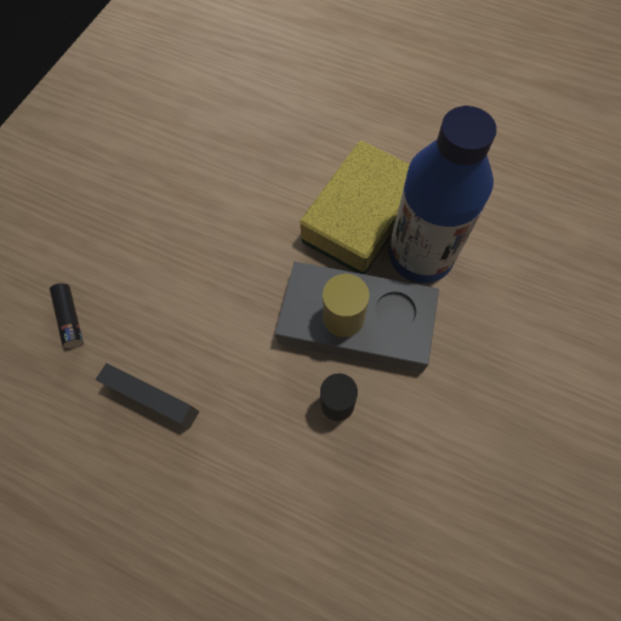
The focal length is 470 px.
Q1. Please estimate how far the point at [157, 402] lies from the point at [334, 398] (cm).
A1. 12.3 centimeters

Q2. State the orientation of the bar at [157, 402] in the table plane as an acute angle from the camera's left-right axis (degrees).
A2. 27 degrees

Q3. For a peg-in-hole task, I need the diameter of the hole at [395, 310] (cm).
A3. 3.0 centimeters

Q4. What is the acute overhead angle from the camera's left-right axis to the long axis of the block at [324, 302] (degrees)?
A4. 13 degrees

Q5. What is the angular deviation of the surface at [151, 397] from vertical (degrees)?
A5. 90 degrees

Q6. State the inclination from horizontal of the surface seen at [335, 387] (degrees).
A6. 0 degrees

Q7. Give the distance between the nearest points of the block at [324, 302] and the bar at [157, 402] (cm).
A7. 7.6 centimeters

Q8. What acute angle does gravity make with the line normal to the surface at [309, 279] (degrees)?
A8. 0 degrees

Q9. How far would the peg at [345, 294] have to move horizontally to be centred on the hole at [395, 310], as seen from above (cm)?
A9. 3.9 centimeters

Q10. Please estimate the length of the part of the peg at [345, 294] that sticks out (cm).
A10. 4.1 centimeters

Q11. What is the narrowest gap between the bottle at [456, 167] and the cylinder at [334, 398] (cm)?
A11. 10.4 centimeters

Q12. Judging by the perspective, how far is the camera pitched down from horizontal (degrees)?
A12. 67 degrees

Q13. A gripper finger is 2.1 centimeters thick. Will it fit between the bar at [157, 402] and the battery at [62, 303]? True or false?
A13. true

